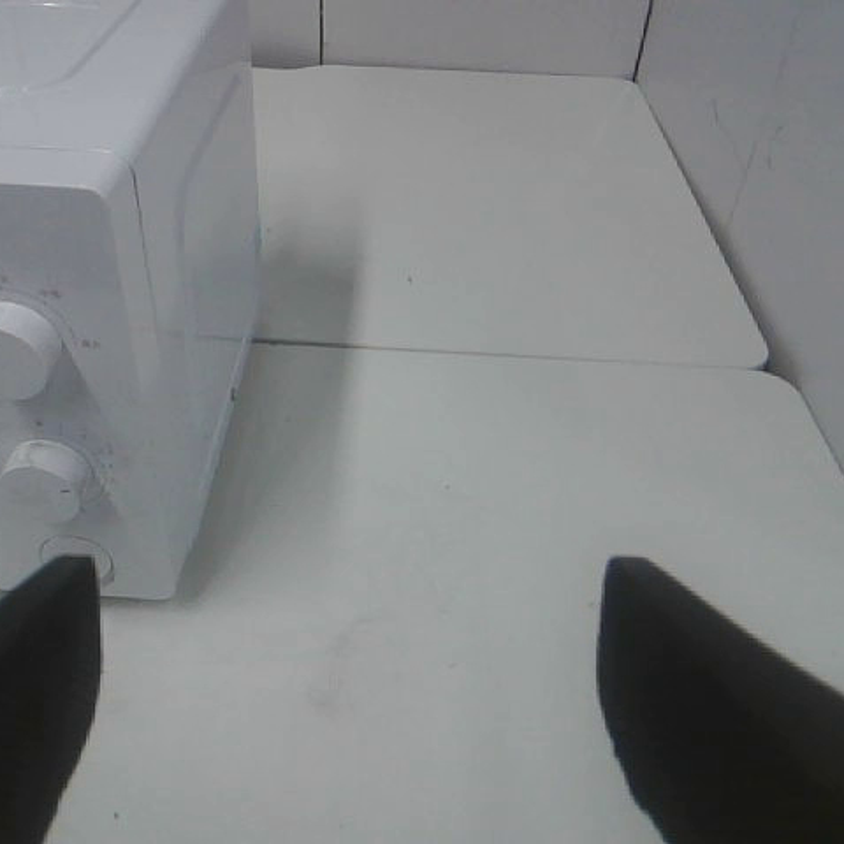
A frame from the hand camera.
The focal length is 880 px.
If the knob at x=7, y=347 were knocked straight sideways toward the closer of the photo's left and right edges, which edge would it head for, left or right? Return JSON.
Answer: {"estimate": "left"}
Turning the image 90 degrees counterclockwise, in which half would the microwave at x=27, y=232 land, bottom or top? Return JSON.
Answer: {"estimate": "bottom"}
